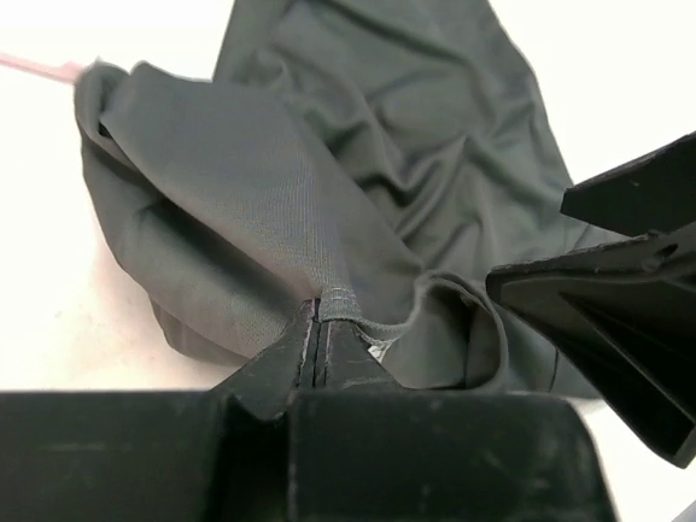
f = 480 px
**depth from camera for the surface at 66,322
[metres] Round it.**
0.28 m.

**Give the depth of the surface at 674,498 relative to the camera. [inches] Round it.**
12 in.

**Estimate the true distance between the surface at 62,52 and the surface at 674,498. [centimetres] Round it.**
49 cm.

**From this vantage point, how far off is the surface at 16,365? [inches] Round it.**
11 in.

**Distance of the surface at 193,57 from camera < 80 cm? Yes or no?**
Yes.

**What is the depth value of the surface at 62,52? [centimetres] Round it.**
30 cm.

